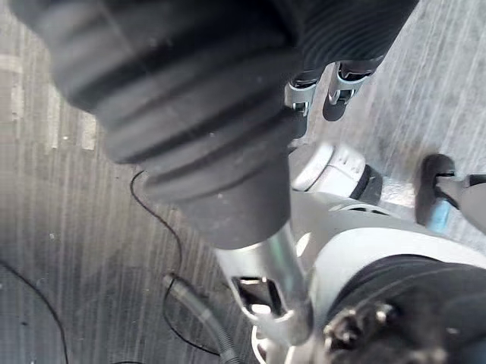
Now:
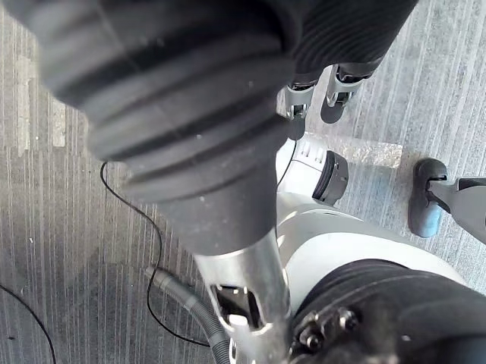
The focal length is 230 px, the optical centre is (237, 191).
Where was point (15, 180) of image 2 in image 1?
[40, 176]
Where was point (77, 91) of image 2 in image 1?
on the gripper
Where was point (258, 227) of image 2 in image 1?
on the gripper
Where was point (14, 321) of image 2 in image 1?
[28, 309]
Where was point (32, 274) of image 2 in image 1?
[50, 267]
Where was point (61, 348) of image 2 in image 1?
[72, 339]
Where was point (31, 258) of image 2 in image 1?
[50, 253]
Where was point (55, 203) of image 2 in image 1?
[79, 204]
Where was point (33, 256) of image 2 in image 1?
[52, 251]
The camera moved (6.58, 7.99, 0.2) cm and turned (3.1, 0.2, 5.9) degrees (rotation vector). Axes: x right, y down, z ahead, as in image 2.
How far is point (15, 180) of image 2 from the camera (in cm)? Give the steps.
Same point in image 1: (40, 176)
Lens distortion: small
Corrected for the turn = (40, 176) rotated by (-3.1, -0.2, -5.9) degrees = (39, 209)
Disparity in y = 209 - 180 = 29 px
Pixels from centre = 209 - 191 = 18 px
Depth = (focal length * move down - pixels from centre * move ahead) / disparity = (230 * 7.99 - 18 * 0.2) / 29 = (1837.7 - 3.6) / 29 = 1834.1 / 29 = 63.2 cm
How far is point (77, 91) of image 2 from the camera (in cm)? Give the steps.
Same point in image 1: it moves with the camera, so can't triangulate
Depth ≈ 4.7 cm
